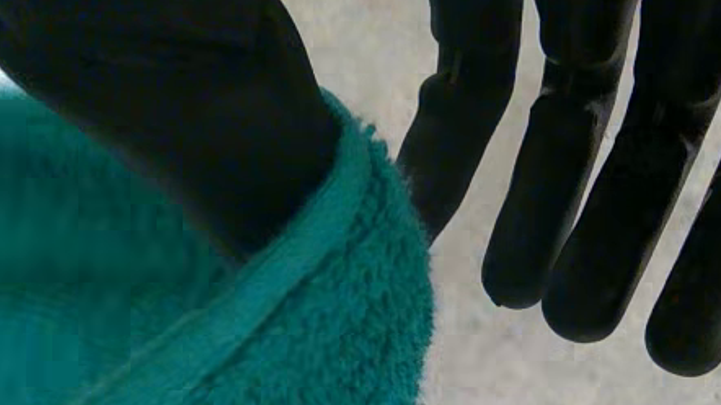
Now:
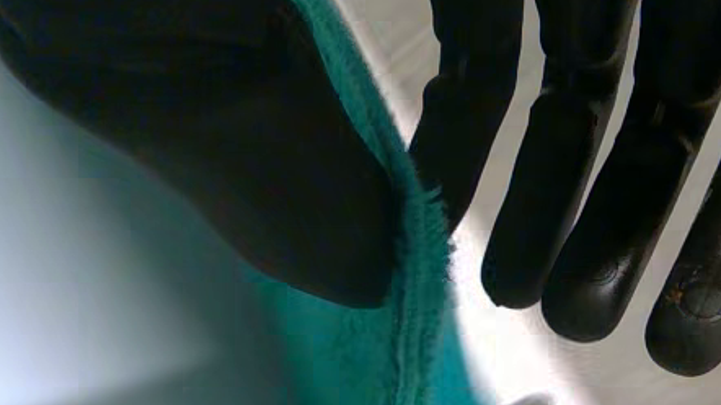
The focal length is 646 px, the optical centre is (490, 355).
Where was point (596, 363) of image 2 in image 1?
out of view
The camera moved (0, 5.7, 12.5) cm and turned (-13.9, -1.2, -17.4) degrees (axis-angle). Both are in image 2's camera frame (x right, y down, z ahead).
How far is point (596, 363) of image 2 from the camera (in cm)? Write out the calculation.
In image 1: out of view, so can't triangulate
Depth ≈ 64.7 cm
